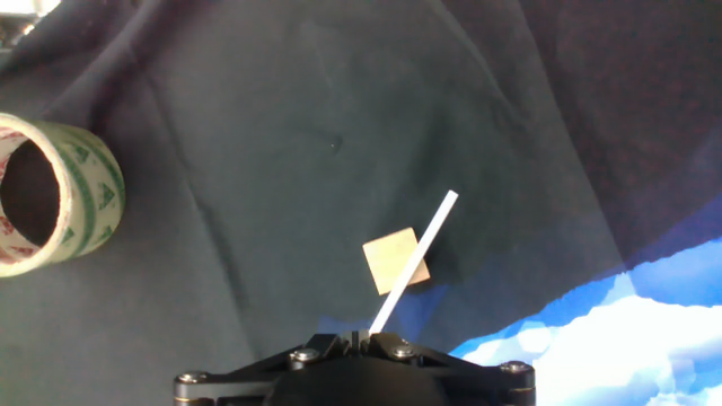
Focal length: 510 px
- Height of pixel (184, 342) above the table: 0.0 cm.
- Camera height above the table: 31.1 cm.
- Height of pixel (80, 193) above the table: 5.0 cm.
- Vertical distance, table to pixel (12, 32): 2.2 cm.
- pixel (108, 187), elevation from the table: 2.0 cm.
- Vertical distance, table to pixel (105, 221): 1.8 cm.
